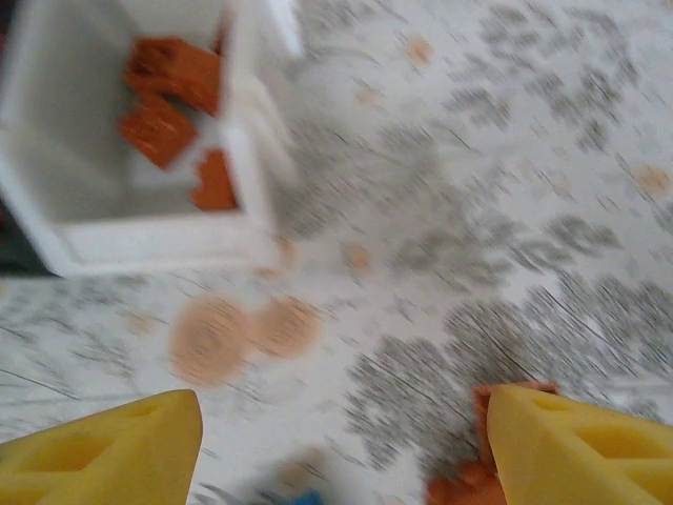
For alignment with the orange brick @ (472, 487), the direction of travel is right.
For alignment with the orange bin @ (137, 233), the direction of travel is left.
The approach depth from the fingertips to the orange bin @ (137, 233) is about 4.3 inches.
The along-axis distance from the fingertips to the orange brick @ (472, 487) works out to 1.1 inches.
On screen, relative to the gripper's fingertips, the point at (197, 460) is lower.
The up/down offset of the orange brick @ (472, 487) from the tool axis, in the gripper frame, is 2.7 inches down.
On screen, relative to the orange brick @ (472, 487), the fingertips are higher.
